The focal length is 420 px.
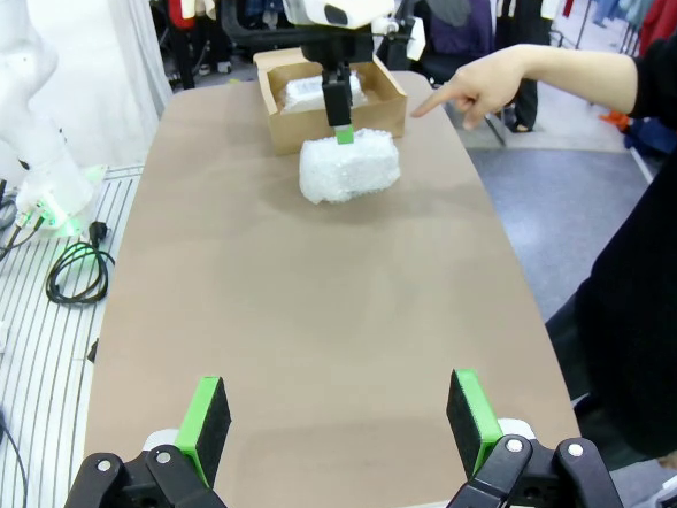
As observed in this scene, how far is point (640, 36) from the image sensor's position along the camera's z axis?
1.809m

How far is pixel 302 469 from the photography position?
0.402 m

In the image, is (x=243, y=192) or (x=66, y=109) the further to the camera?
(x=66, y=109)

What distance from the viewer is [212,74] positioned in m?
2.678

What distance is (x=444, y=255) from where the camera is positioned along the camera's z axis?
0.581 m

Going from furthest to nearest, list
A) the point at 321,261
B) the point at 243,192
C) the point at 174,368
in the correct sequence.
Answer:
the point at 243,192, the point at 321,261, the point at 174,368

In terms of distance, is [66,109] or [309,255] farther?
[66,109]

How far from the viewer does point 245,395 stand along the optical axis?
45.5cm

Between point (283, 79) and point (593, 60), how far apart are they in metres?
0.579

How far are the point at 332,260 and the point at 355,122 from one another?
0.272 metres

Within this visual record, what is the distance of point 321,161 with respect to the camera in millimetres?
591

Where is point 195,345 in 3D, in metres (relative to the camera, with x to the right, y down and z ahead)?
(-0.178, 0.114, 0.494)

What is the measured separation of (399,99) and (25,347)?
824 mm

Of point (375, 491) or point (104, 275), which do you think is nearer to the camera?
point (375, 491)

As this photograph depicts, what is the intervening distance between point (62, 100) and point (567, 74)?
1.995 m

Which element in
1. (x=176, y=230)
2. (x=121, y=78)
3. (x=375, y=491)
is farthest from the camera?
(x=121, y=78)

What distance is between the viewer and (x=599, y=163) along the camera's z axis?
7.183 feet

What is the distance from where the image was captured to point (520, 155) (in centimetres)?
218.6

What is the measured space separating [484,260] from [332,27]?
0.371 meters

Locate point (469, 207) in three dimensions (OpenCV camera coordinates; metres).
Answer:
(0.207, -0.074, 0.640)

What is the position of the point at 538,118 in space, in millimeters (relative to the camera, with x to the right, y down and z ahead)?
(1313, -892, 2445)

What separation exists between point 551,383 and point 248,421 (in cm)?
36.5

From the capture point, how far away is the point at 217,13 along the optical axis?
162.8 centimetres
